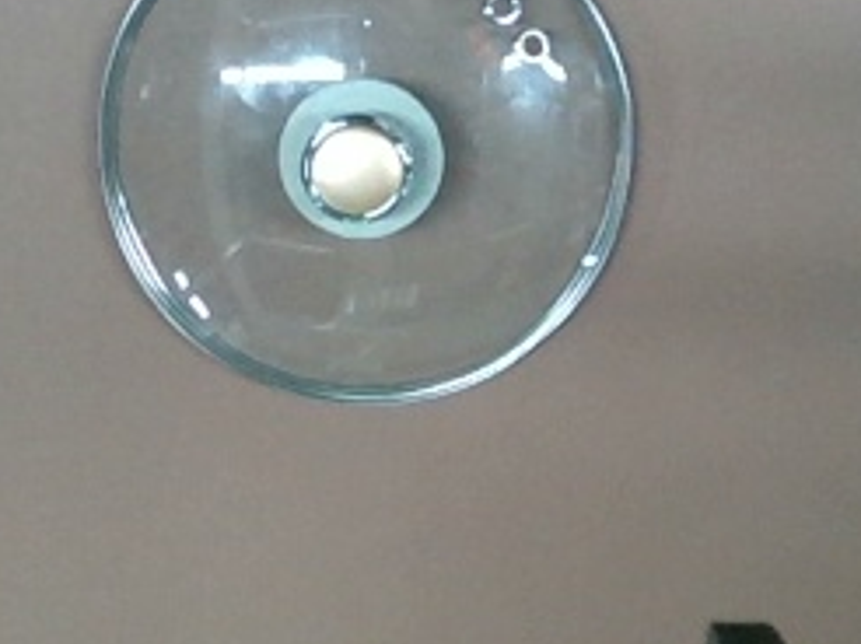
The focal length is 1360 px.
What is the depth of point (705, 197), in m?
0.615
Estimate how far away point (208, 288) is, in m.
0.630
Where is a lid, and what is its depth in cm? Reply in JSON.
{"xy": [369, 89], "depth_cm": 57.7}
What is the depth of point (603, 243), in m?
0.615
